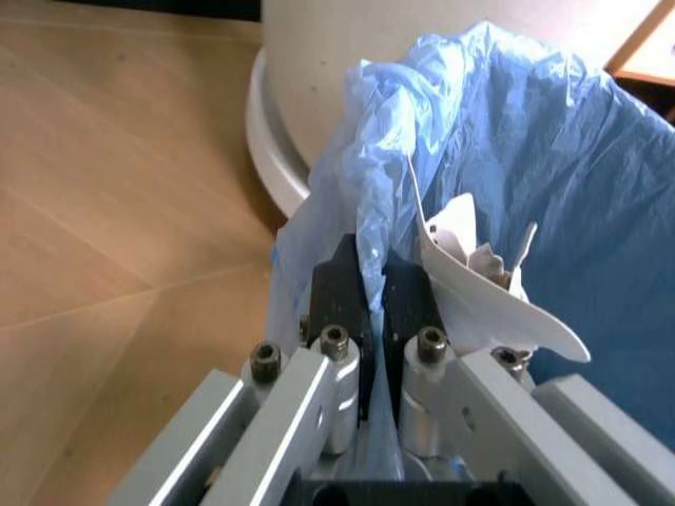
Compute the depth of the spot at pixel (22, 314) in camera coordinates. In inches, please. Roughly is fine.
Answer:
15 in
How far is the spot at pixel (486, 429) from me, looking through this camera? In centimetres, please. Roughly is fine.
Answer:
7 cm
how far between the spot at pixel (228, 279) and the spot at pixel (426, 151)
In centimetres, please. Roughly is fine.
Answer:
39 cm
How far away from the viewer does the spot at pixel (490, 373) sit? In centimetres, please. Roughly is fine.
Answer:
7 cm
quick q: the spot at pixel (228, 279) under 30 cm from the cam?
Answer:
No
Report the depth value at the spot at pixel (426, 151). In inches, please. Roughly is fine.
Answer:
6 in
